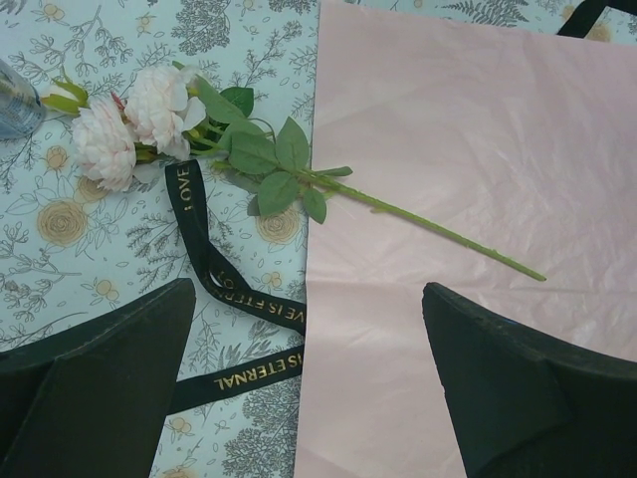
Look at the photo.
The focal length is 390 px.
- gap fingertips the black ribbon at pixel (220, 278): 19.9 cm
